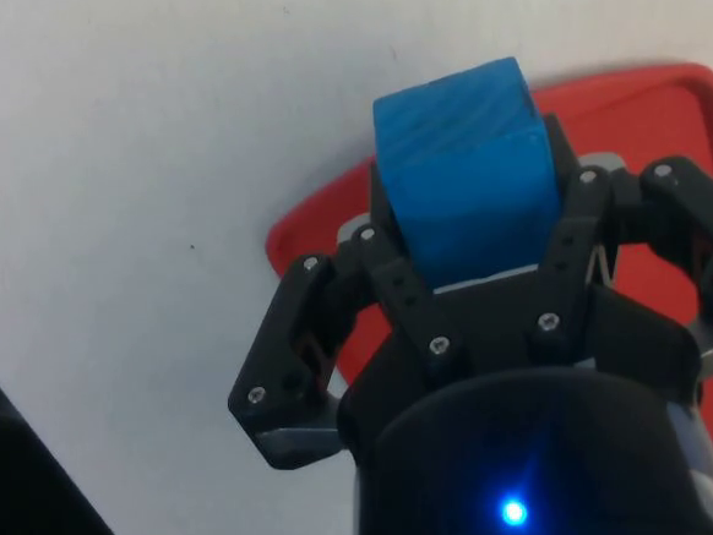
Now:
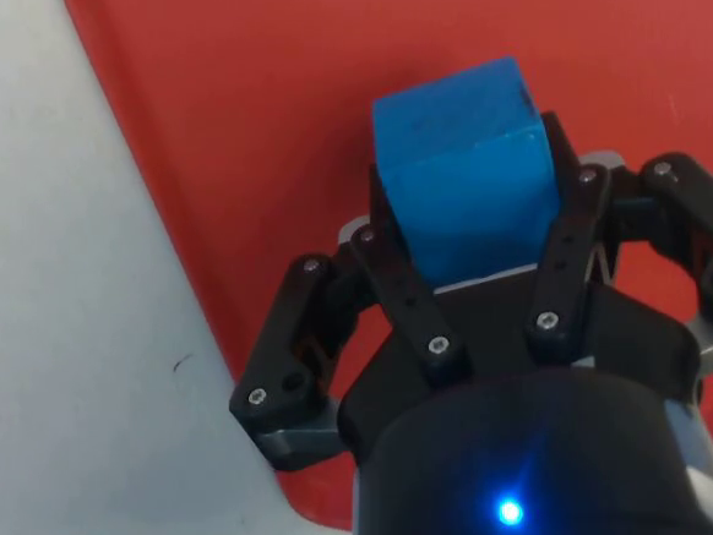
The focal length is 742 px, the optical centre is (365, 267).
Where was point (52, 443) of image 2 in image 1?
[284, 519]
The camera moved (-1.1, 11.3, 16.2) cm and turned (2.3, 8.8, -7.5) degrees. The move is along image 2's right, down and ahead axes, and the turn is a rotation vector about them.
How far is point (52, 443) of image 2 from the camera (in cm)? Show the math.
Same point in image 1: (284, 519)
Lens distortion: small
Corrected for the turn = (284, 519) rotated by (-2.3, -8.8, 7.5) degrees = (128, 541)
Parallax in y = 541 - 443 = 98 px
Pixels from centre = 541 - 267 = 274 px
Depth = (focal length · move down - pixels from centre · move ahead) / parallax = (742 · 11.3 - 274 · 16.2) / 98 = (8384.6 - 4438.8) / 98 = 3945.8 / 98 = 40.3 cm
